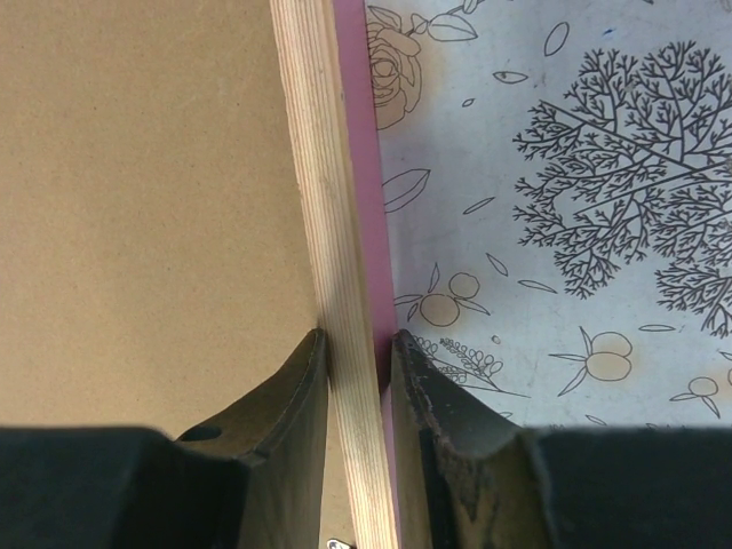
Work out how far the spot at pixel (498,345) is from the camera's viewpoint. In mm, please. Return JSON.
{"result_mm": 143}
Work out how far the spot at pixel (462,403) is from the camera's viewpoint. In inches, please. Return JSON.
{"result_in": 3}
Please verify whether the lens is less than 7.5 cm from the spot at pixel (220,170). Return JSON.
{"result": false}
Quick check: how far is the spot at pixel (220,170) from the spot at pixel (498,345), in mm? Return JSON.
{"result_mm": 98}
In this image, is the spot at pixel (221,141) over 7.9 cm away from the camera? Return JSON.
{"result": true}
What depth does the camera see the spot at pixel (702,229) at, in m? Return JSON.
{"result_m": 0.11}
